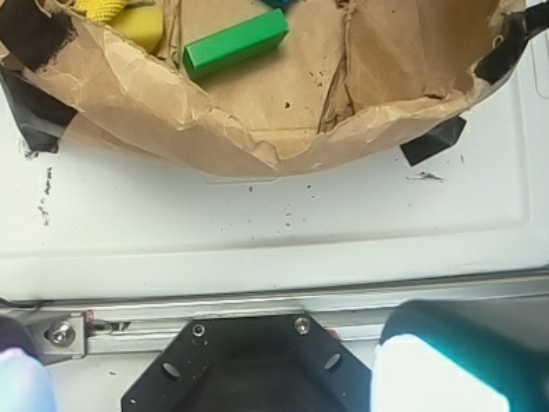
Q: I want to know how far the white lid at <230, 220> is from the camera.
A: Roughly 28 cm
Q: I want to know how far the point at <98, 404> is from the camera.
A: Roughly 27 cm
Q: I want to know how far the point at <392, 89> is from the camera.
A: Roughly 30 cm
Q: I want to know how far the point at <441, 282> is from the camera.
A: Roughly 31 cm
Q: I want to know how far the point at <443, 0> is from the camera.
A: Roughly 29 cm
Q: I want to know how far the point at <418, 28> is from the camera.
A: Roughly 30 cm
